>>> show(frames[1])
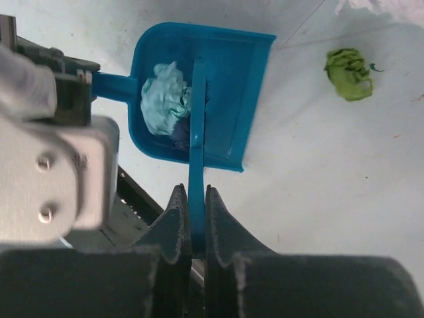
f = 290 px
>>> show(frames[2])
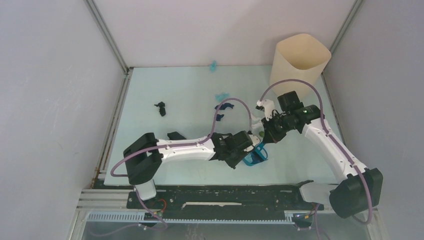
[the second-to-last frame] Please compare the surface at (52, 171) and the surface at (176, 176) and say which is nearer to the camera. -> the surface at (52, 171)
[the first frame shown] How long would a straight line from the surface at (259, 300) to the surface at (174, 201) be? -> roughly 0.085 m
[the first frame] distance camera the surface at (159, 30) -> roughly 0.220 m
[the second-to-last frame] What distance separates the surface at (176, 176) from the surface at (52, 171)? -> roughly 0.224 m
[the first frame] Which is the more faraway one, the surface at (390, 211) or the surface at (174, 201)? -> the surface at (390, 211)
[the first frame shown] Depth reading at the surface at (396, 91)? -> roughly 0.241 m
